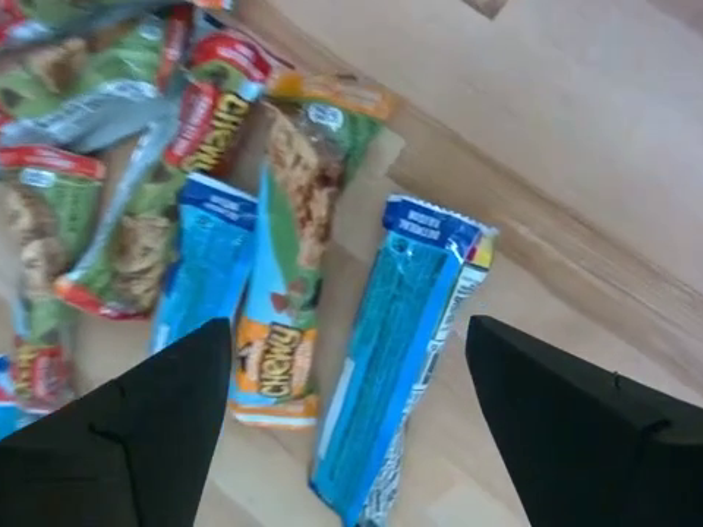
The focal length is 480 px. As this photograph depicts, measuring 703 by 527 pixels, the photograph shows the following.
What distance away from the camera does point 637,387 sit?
77mm

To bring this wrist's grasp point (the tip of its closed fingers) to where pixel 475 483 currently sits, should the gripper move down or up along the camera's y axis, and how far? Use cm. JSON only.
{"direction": "down", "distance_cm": 6.7}

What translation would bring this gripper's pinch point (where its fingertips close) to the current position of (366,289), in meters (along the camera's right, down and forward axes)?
(0.003, -0.009, 0.058)

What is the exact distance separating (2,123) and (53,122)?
0.024 metres

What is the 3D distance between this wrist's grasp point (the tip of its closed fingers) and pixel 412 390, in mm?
59

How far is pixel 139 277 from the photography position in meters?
0.183

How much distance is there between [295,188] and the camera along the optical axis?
150 mm

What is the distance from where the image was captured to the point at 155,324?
0.183m

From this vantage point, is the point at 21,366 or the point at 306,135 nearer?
the point at 306,135

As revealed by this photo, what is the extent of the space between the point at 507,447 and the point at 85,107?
173 millimetres

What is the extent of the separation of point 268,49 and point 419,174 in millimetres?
69

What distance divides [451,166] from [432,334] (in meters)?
0.055

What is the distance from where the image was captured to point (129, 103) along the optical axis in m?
0.165

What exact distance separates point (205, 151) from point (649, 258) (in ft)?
0.480

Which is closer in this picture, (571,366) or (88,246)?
(571,366)

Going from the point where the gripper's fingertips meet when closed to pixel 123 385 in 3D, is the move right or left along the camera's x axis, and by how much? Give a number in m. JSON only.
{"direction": "left", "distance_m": 0.036}

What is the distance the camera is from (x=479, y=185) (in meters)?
0.160

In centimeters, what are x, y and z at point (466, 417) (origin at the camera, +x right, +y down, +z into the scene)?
(4.2, 5.7, 18.1)

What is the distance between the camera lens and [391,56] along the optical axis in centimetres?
15.6

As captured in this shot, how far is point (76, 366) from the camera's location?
0.737 ft

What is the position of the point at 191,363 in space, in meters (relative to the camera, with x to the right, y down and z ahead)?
(-0.027, 0.017, 0.078)

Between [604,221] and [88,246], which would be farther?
[88,246]

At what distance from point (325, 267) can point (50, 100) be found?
121 mm

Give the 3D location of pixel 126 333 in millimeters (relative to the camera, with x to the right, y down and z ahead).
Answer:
(-104, 32, 212)

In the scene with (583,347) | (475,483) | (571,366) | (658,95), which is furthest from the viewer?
(475,483)

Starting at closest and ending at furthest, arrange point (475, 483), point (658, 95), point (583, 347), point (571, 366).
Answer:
point (571, 366), point (658, 95), point (583, 347), point (475, 483)

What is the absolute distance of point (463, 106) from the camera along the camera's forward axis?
15.5 cm
